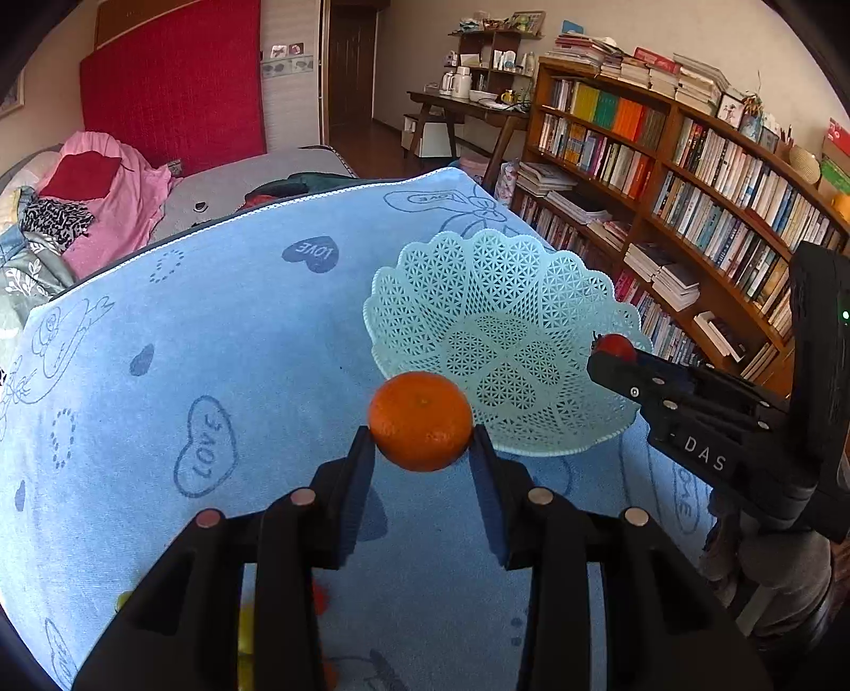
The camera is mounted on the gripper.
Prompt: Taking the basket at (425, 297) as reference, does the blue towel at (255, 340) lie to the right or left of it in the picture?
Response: Left

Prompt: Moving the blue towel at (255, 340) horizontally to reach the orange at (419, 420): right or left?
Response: Right

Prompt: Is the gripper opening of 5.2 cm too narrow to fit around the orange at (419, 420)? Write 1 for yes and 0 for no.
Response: 0

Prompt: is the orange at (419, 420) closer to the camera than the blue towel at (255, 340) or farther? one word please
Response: Closer

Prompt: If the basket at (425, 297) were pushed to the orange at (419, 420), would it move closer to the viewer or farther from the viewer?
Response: Closer

